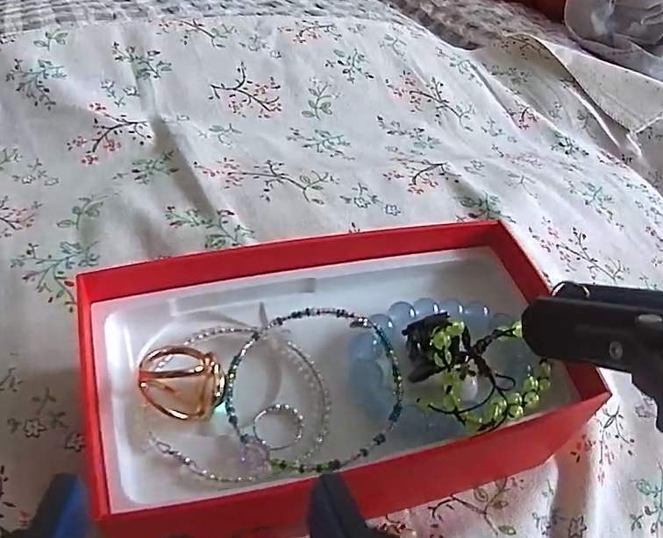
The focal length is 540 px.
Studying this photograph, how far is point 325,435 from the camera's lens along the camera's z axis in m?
0.17

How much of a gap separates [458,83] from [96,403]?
1.428 ft

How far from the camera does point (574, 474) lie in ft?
0.69

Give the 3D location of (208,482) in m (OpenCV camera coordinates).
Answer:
(-0.036, 0.064, 0.151)

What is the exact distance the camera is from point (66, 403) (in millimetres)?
190

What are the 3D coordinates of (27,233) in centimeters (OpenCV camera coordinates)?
(-16.2, -2.4, 25.9)

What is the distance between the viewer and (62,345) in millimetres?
207

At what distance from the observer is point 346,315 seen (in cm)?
19.2

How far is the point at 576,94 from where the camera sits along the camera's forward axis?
51.7 cm

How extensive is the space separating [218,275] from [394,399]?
0.255ft

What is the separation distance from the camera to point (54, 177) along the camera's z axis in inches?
12.40

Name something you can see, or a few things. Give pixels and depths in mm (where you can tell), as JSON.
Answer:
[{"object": "pale blue bead bracelet", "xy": [371, 372]}, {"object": "green bead bracelet", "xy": [488, 406]}, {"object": "bed", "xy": [130, 152], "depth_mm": 338}]

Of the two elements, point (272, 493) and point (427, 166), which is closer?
point (272, 493)

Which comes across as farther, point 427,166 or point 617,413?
point 427,166

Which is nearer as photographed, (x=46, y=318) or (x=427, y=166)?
(x=46, y=318)

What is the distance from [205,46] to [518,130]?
11.10 inches

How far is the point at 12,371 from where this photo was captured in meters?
0.19

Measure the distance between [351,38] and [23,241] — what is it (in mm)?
337
